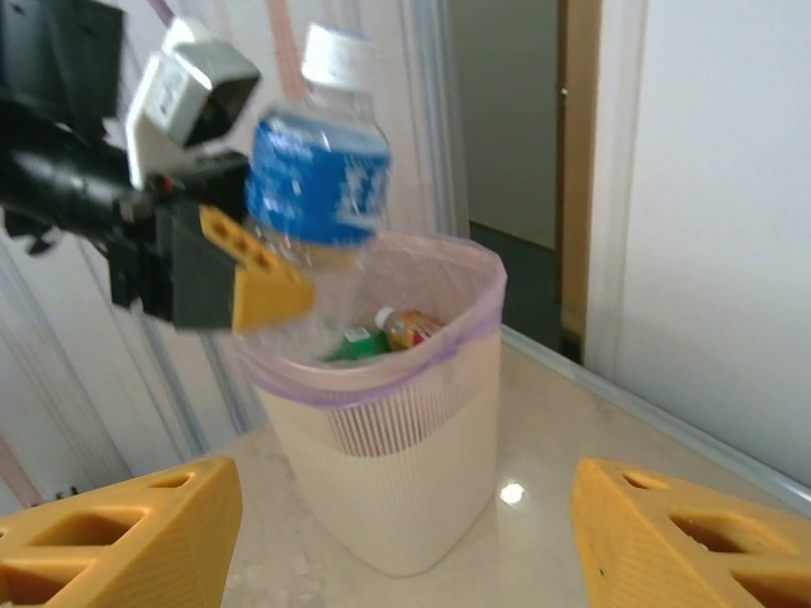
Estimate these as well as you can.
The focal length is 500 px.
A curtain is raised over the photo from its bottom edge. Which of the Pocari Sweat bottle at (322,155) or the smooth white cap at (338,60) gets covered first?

the Pocari Sweat bottle

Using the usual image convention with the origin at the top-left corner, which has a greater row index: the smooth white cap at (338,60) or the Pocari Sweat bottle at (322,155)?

the Pocari Sweat bottle

